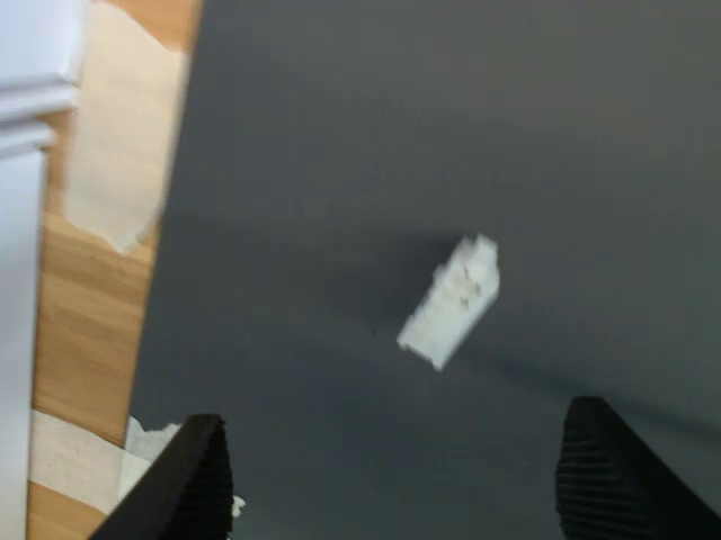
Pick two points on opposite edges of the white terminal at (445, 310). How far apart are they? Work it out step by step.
Physical size ≈ 3.6 cm
Endpoints: (415, 351), (496, 244)
Size in the image = √((496 - 415)² + (351 - 244)²) = 134 px
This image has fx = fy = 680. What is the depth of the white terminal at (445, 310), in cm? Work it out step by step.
Distance from the camera = focal length · physical size / size in the image = 680 · 3.6 / 134 = 18.3 cm
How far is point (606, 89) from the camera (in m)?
0.167
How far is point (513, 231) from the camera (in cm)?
18.1
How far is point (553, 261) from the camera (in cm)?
18.1
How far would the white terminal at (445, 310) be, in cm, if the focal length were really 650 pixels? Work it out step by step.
Distance from the camera = focal length · physical size / size in the image = 650 · 3.6 / 134 = 17.5 cm
